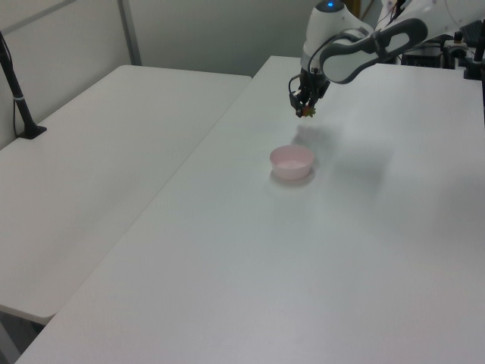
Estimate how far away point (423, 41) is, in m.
0.98
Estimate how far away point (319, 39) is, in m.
1.15
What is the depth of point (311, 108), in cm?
140.1
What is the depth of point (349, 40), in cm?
108.5
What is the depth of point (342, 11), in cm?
110.7
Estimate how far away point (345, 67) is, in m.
1.07
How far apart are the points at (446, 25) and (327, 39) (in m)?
0.29
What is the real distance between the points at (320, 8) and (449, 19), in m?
0.30
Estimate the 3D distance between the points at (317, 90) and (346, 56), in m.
0.27
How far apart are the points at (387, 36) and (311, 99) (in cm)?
41.3
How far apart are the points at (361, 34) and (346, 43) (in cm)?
6.3
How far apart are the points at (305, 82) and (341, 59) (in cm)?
22.0
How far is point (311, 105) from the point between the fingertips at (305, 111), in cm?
2.5
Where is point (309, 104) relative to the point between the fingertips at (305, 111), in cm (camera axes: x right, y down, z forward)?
1.4, -2.3, -0.1
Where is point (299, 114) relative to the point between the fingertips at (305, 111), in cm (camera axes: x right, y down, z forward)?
-1.9, 1.2, -2.1
